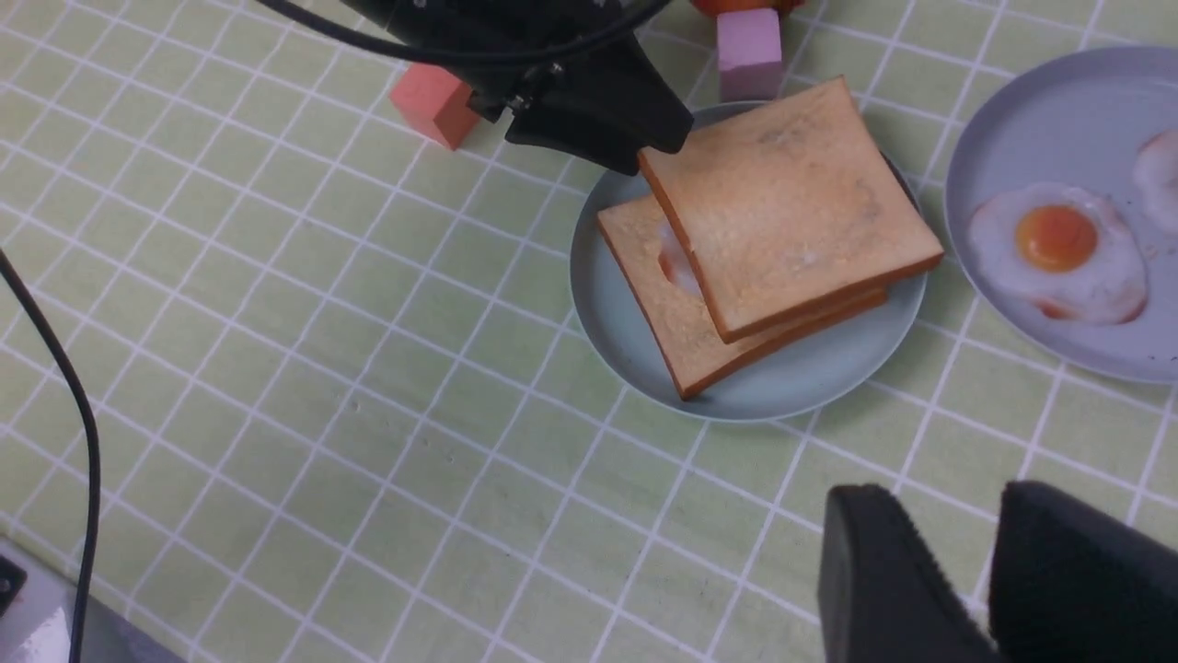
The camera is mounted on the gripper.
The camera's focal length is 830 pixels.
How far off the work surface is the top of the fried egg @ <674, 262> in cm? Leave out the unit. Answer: 2.4
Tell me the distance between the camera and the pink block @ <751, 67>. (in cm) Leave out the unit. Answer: 46.5
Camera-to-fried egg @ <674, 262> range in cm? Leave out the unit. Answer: 44.3
